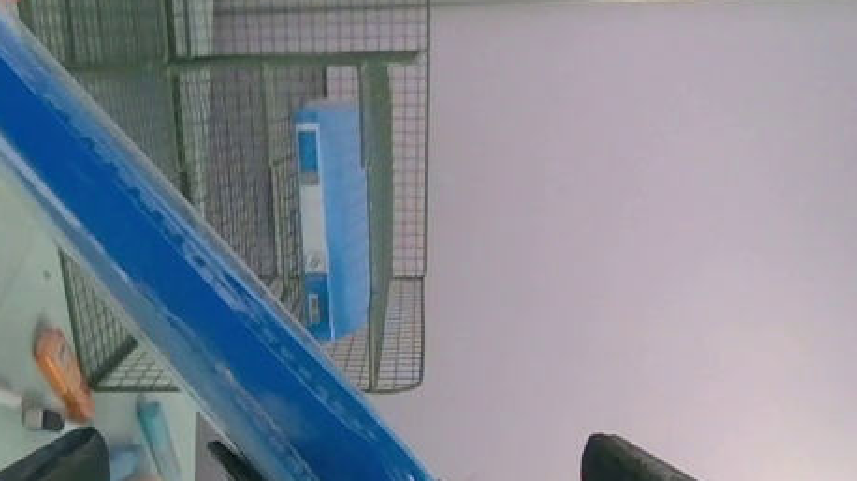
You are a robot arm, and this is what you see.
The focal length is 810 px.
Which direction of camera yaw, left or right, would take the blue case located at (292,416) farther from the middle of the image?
Right.
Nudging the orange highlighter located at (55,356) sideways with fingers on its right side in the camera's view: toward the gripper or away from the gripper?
Away from the gripper.
